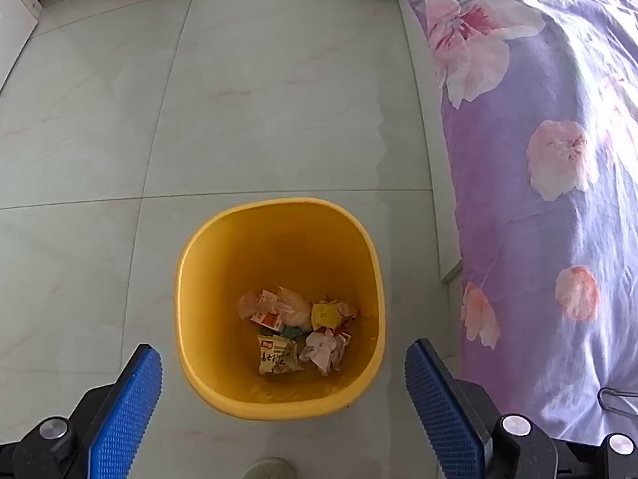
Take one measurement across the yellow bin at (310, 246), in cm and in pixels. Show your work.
Actual size ≈ 22.5 cm
Edge pixels: (271, 200), (289, 419)
Size in the image = sqrt((289 - 271)^2 + (419 - 200)^2) = 220 px
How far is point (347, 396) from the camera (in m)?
0.349
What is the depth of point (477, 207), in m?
0.349
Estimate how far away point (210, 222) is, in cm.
42.5
